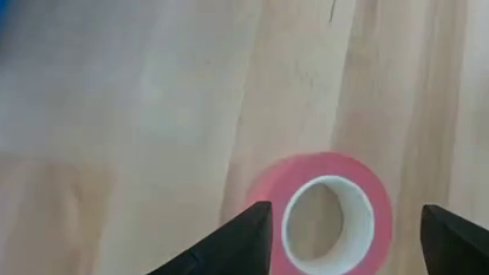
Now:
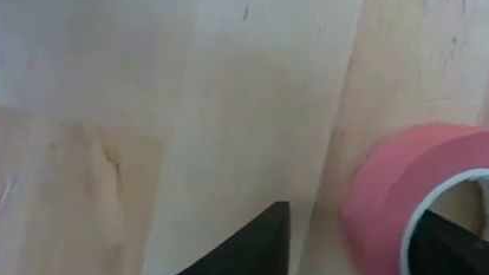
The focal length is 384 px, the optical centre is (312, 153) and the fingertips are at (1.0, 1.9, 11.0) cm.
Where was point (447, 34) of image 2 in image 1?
[302, 101]
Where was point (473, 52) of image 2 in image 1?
[317, 110]
